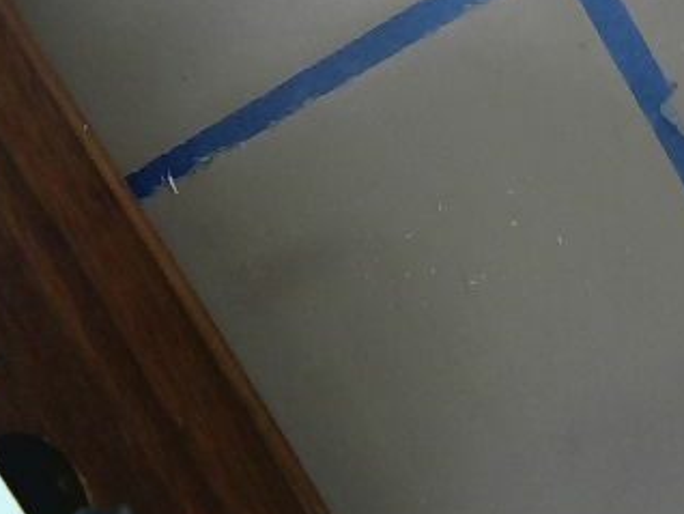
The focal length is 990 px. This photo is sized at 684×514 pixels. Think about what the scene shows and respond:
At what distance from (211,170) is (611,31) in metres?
0.132

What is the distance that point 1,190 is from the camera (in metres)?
0.273

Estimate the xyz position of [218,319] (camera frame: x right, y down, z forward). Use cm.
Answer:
(-4.1, 2.1, 33.8)

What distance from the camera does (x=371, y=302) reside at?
321 mm

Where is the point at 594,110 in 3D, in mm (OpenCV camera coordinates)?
(73, -42, 283)

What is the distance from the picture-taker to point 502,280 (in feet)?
1.005

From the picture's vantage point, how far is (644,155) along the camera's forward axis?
28.3 cm

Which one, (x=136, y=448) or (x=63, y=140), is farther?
(x=63, y=140)

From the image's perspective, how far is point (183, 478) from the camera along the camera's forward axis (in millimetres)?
287

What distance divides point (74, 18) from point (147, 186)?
59 mm

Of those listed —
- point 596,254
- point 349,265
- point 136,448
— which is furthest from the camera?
point 349,265

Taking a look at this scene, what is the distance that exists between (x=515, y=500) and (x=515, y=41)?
14.8 centimetres

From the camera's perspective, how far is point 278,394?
341 mm

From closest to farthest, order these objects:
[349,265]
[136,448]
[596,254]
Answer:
[136,448], [596,254], [349,265]

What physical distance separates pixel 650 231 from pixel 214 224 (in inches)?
5.41

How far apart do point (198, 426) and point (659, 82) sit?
167 millimetres

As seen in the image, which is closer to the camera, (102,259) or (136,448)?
(136,448)

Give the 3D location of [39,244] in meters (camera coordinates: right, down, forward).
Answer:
(-0.083, -0.004, 0.277)

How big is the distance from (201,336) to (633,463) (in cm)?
14.1

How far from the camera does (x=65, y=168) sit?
0.302 metres

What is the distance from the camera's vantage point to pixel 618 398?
12.14 inches

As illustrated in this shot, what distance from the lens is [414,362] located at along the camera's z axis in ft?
1.060
